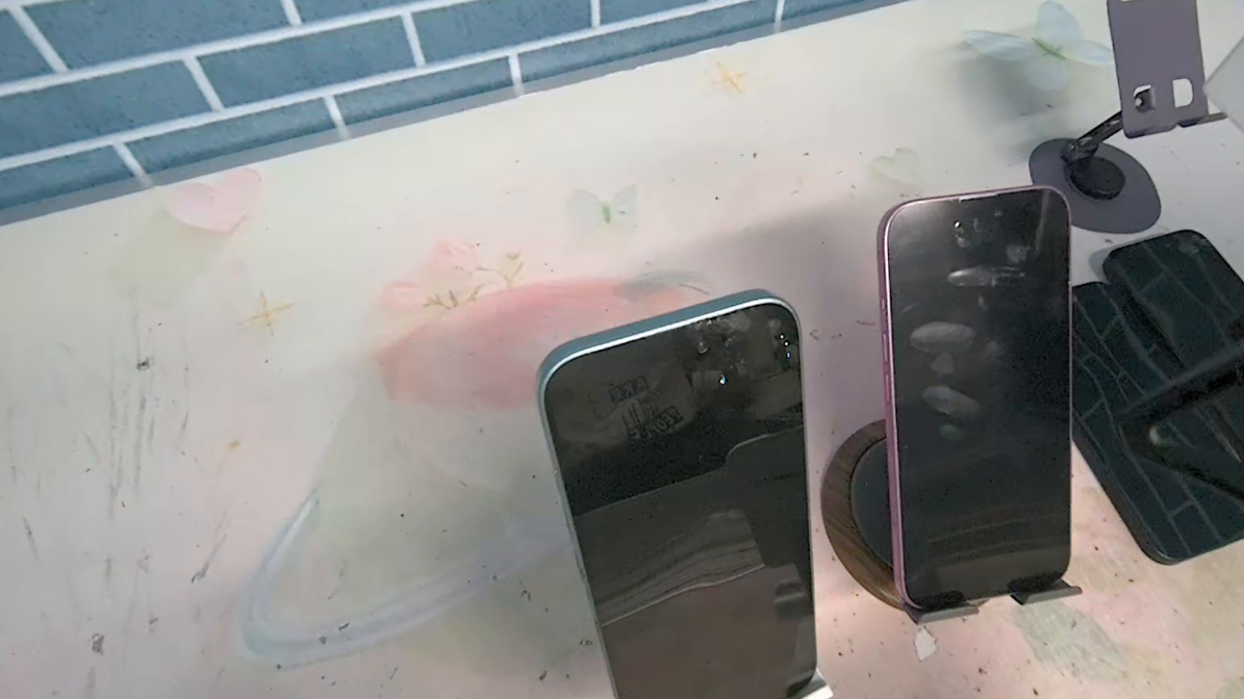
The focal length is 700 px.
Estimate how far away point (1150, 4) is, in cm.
39.1
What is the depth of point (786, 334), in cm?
18.4
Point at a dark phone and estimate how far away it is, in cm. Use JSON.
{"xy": [668, 399], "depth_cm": 17.9}
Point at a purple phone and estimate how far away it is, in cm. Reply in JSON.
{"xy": [973, 253], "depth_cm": 24.6}
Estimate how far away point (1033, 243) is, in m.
0.247
